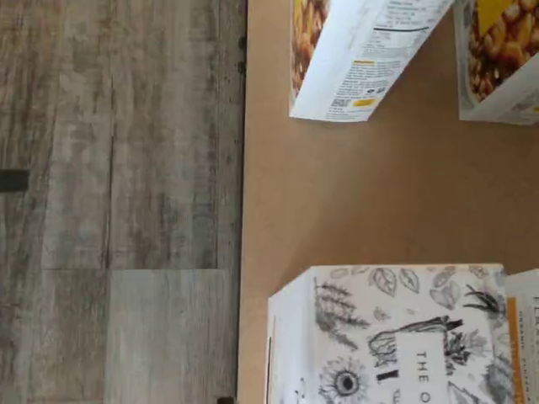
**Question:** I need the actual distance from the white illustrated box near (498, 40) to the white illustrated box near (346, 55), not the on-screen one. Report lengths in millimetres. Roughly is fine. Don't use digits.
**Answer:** one hundred sixteen millimetres

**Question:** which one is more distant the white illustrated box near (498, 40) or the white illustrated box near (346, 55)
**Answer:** the white illustrated box near (498, 40)

